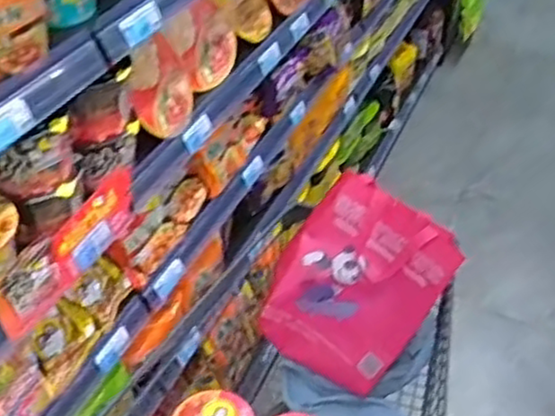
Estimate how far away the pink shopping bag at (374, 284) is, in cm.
129.8
